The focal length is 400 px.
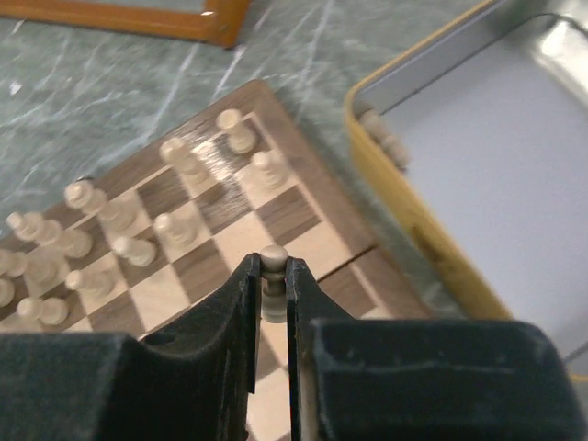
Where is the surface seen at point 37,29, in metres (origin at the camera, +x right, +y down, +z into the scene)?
(-0.240, -0.178, 0.366)

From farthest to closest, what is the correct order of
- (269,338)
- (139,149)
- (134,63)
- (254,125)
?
(134,63) → (139,149) → (254,125) → (269,338)

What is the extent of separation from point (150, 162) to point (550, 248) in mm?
258

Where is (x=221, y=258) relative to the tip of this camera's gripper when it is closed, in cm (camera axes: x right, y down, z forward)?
(-3.7, 0.5, 9.2)

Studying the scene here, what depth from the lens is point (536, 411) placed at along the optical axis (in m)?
0.030

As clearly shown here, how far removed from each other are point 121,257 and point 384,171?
6.72 inches

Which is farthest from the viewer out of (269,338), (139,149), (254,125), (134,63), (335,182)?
(134,63)

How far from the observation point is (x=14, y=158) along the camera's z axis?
1.067ft

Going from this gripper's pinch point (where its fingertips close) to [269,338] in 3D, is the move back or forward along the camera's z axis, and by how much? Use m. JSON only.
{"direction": "forward", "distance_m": 0.073}

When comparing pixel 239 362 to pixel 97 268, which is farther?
pixel 97 268

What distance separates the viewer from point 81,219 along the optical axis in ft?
0.876

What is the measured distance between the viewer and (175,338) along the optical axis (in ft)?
0.251

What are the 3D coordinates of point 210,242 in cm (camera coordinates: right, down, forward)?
(-5.1, 1.3, 24.6)

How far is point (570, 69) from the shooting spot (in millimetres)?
265

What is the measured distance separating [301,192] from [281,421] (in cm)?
12.8

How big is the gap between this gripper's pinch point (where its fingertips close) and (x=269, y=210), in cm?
9.9

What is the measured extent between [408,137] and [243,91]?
0.386 feet

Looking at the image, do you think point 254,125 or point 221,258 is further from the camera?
point 254,125

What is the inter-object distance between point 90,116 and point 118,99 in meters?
0.026

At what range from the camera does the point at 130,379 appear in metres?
0.040

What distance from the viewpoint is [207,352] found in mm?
65

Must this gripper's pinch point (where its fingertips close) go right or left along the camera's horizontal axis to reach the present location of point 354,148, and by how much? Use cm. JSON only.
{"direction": "right", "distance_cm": 4.3}

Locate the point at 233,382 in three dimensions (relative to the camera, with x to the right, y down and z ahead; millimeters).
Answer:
(-13, 34, 83)

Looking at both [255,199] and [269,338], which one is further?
[255,199]

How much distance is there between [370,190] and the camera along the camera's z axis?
0.864 ft

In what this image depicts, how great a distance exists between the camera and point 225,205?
0.825 feet

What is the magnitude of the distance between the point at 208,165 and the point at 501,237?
0.188 metres
